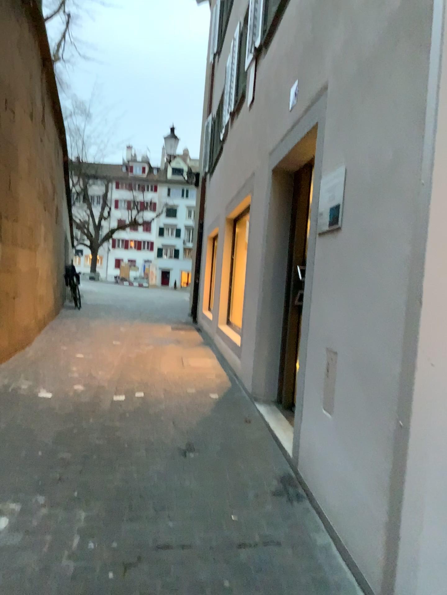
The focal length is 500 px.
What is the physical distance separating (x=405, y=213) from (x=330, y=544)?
146cm

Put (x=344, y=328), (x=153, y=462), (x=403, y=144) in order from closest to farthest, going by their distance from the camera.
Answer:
(x=403, y=144) < (x=344, y=328) < (x=153, y=462)

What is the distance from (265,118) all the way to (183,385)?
2633 millimetres

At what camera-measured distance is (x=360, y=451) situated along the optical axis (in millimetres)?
2010

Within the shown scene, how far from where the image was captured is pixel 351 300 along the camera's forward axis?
2.24m

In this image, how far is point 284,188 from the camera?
4.41 metres

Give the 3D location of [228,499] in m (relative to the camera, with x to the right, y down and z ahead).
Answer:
(0.03, 1.07, 2.55)

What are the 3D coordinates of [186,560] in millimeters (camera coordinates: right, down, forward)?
(-148, 1094, 2020)

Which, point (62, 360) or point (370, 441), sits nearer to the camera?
point (370, 441)

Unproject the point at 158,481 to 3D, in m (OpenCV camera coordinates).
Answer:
(-0.35, 1.04, 2.72)

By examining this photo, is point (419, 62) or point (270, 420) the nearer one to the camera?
point (419, 62)

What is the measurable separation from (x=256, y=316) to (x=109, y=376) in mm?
1514

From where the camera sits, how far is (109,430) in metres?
3.49

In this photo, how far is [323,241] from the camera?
8.75 ft

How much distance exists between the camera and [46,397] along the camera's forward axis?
415cm

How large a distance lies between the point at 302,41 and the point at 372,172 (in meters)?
1.83

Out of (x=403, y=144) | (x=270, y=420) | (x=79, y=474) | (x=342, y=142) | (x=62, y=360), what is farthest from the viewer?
(x=62, y=360)

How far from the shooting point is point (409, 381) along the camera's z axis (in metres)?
1.68

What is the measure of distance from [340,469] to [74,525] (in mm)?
1229

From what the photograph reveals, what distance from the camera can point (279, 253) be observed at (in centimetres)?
435

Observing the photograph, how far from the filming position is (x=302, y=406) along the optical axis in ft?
9.47

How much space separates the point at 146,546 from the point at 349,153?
2.01m

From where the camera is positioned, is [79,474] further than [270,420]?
No
